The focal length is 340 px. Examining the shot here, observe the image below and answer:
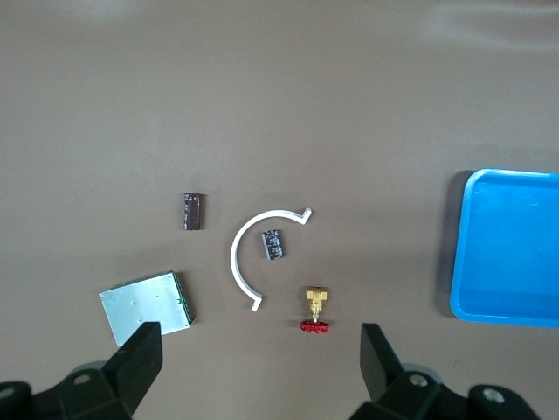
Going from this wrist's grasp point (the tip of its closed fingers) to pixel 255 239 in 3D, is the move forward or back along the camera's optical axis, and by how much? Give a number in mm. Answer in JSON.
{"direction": "forward", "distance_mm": 429}

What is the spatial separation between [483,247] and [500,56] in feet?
1.070

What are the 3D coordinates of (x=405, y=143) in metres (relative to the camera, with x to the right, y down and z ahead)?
(0.212, -0.120, 0.579)

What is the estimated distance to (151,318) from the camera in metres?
0.566

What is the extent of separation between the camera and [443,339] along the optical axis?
2.009ft

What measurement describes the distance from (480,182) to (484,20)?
0.270 metres

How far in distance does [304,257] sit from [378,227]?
140mm

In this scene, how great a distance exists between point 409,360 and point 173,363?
0.430 m

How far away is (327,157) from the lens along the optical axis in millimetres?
581

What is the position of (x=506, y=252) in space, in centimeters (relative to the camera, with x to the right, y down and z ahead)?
(39.7, 6.9, 59.5)

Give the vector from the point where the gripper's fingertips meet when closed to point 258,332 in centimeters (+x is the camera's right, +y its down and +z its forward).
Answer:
(-3.2, 15.2, 44.4)

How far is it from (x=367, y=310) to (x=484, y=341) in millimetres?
225

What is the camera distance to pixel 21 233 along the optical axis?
58.5 cm

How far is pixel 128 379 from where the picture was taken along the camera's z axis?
12.0cm

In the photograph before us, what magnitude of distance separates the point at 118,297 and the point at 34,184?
0.800ft

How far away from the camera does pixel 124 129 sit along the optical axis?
0.572 metres

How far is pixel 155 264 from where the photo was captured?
59.5 centimetres

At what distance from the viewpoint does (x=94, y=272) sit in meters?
0.594

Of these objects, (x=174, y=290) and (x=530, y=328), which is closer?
(x=174, y=290)

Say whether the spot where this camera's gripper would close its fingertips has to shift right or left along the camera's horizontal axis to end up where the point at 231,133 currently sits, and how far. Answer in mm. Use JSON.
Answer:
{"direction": "left", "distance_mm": 75}

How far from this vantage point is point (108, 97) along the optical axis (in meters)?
0.566

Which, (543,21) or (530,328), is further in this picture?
(530,328)

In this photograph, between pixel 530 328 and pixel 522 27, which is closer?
pixel 522 27

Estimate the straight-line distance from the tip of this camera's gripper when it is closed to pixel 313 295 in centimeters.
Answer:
42.6

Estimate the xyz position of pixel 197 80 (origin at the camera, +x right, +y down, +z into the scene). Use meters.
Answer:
(-0.142, -0.224, 0.566)
